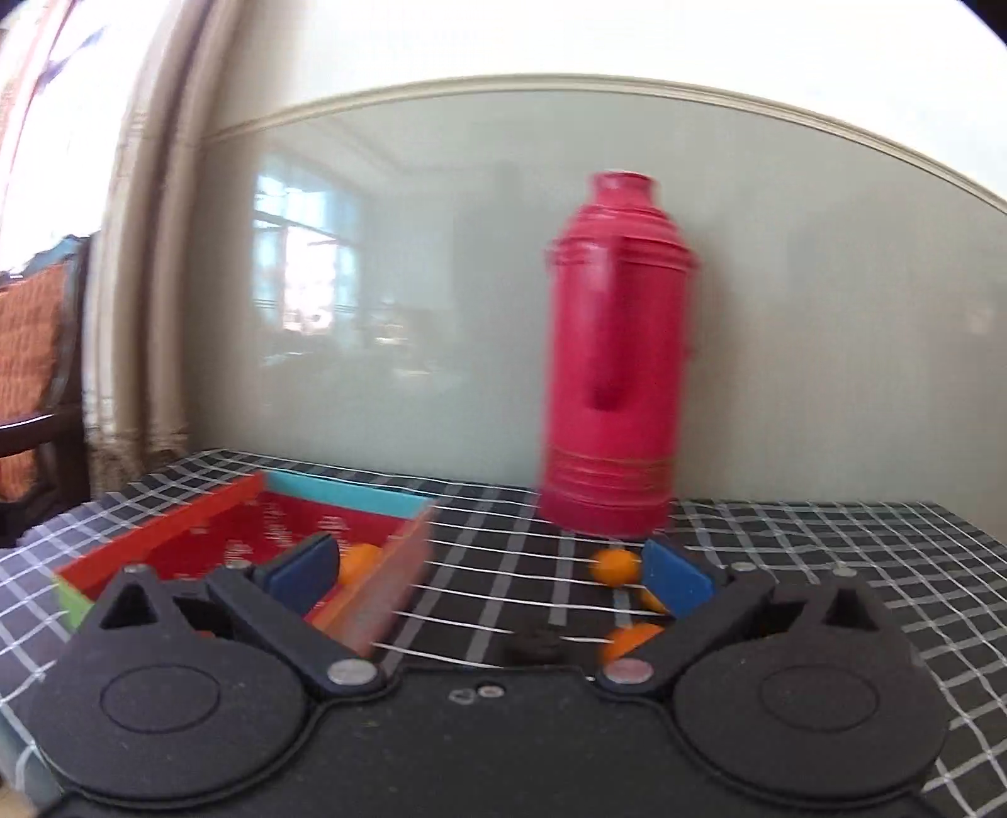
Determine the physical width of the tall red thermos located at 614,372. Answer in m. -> Around 0.13 m across.
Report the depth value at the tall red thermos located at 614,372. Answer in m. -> The camera is 0.39 m from the tall red thermos located at 614,372.
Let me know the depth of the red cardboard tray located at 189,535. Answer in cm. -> About 29 cm.
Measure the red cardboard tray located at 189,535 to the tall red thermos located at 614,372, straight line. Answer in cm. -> Just about 37 cm.
